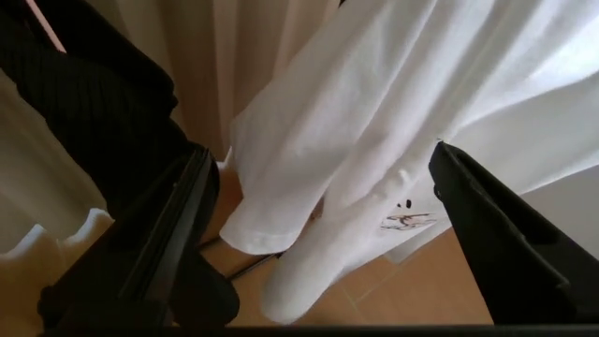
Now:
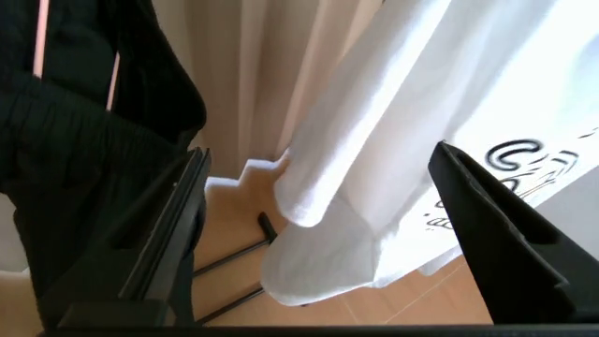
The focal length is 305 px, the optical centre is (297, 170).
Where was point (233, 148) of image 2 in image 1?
[214, 132]
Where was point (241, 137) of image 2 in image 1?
[222, 121]
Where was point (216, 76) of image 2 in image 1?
[190, 62]
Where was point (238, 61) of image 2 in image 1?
[210, 46]
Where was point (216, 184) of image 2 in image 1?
hidden
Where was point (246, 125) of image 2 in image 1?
[225, 109]
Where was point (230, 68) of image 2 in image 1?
[203, 54]
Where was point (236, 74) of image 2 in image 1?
[210, 59]
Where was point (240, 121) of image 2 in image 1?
[218, 105]
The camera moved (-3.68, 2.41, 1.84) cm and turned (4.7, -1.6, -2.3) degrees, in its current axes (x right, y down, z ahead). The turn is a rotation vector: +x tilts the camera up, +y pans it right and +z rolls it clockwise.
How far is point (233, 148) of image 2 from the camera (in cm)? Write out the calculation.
Same point in image 1: (214, 132)
Lens distortion: small
Without the rotation = (214, 132) rotated by (-4.7, 1.6, 2.3) degrees = (225, 154)
Parallax in x = 225 − 233 = -8 px, too small to triangulate
Depth ≈ 121.3 cm
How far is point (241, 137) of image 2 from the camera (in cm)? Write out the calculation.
Same point in image 1: (222, 121)
Lens distortion: small
Without the rotation = (222, 121) rotated by (-4.7, 1.6, 2.3) degrees = (233, 144)
Parallax in x = 233 − 241 = -8 px, too small to triangulate
Depth ≈ 118.0 cm
